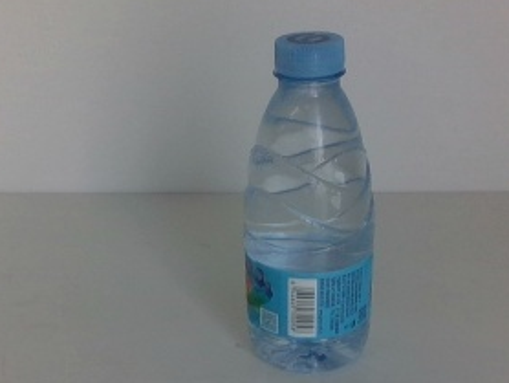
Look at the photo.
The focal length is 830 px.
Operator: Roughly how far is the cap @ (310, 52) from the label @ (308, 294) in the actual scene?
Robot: 108 mm
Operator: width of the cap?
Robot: 30 mm
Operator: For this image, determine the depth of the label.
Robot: 383 mm
